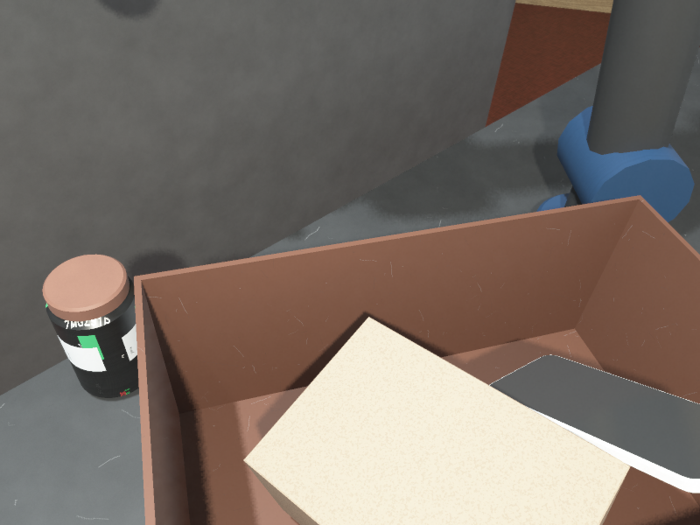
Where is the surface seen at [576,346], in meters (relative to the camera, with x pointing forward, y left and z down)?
(0.585, -0.223, 0.083)

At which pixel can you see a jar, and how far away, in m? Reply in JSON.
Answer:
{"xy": [95, 322], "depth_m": 0.452}

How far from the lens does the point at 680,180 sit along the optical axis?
561 millimetres

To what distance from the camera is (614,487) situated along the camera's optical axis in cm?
32.0

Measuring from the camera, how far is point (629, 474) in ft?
1.614

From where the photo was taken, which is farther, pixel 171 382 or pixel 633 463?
pixel 171 382

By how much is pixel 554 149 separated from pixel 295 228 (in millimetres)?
580

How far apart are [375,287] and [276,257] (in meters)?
0.092

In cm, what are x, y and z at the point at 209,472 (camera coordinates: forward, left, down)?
(47.5, 11.3, 16.8)

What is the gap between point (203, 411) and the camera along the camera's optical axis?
0.514 m

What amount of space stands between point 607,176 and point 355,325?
280mm

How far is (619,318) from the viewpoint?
0.533 meters

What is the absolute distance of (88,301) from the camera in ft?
1.457

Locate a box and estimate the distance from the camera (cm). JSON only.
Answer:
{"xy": [425, 448], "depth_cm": 35.3}

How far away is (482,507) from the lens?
32.6 centimetres

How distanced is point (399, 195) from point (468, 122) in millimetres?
846

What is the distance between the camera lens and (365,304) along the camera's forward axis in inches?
18.84

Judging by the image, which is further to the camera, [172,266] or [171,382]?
[172,266]

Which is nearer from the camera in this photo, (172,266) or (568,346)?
(568,346)
